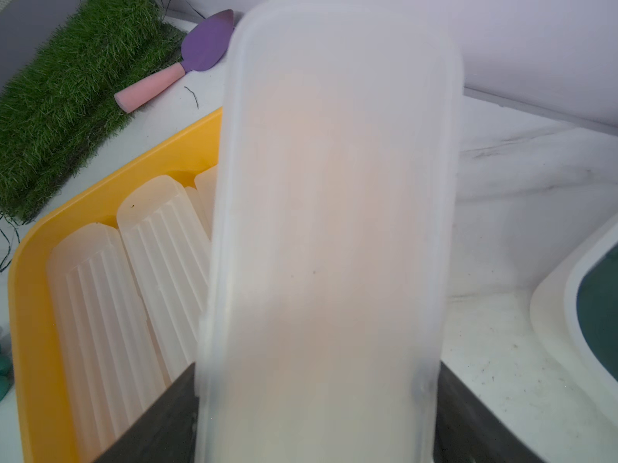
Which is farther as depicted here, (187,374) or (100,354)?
(100,354)

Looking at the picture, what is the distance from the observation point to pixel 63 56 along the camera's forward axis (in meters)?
0.335

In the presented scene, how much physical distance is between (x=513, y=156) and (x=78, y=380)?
48.9cm

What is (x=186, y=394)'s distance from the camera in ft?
0.271

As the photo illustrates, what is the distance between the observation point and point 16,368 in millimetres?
227

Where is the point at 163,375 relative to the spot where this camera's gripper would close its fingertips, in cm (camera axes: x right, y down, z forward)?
(-13.9, 7.8, 15.4)

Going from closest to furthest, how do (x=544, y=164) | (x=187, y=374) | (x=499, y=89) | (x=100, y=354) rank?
(x=187, y=374) → (x=100, y=354) → (x=544, y=164) → (x=499, y=89)

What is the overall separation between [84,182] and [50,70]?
134 mm

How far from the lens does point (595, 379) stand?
0.561ft

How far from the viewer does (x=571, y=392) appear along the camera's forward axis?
0.730 feet

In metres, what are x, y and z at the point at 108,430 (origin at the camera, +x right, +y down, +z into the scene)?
(-0.174, 0.161, 0.231)

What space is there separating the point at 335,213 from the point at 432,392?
0.066 metres

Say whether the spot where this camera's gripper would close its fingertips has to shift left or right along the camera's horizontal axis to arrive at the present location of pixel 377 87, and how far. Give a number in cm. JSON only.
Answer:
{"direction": "right", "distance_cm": 2.2}

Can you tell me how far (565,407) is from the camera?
220 millimetres

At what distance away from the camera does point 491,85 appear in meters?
0.321

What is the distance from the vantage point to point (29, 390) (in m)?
0.222

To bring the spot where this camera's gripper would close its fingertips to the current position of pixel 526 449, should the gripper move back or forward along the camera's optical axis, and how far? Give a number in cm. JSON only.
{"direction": "back", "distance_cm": 3.8}

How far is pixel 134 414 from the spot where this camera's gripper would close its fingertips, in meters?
0.233

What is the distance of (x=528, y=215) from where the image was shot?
10.46 inches

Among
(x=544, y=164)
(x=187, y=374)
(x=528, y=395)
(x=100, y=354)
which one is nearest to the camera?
(x=187, y=374)

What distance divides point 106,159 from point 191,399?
416 mm

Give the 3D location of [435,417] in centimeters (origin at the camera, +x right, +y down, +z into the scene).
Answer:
(4.2, 5.7, 8.7)

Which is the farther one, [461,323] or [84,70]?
[84,70]

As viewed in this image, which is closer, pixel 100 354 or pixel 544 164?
pixel 100 354

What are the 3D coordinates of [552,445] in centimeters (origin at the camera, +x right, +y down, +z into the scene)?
(20.0, 16.4, 21.5)

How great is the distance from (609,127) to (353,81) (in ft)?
1.247

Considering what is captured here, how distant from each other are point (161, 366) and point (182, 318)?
0.149ft
